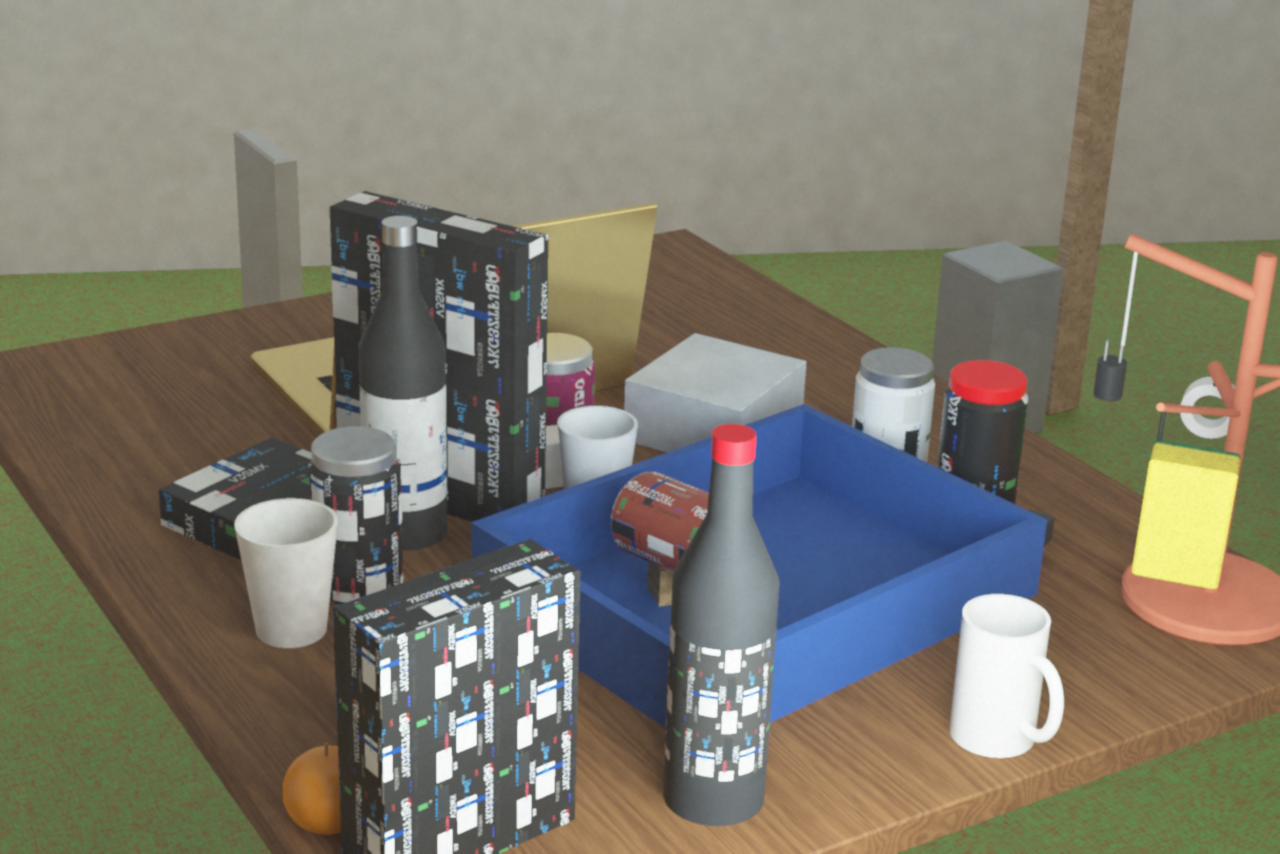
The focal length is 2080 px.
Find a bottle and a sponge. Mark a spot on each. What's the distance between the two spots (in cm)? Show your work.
Bottle: at (721, 650), depth ≈ 145.5 cm
Sponge: at (1186, 513), depth ≈ 159.1 cm
Gap across the image ≈ 37.3 cm
Depth gap = 159.1 - 145.5 = 13.6 cm
Total distance = sqrt(gap across the image^2 + depth gap^2) = sqrt(37.3^2 + 13.6^2) = 39.7 cm
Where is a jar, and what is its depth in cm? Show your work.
Location: (895, 399)
Edge pixels: (889, 444), (898, 348)
Size in pixels = sqrt((898 - 889)^2 + (444 - 348)^2) = 96 px
Actual size ≈ 9.5 cm
Depth = focal length * actual size / size in pixels = 2080 * 9.5 / 96 = 205.8 cm
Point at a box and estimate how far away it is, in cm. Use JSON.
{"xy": [479, 334], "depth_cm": 184.4}
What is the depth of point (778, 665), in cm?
162.6
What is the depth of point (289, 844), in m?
1.49
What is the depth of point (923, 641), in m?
1.75
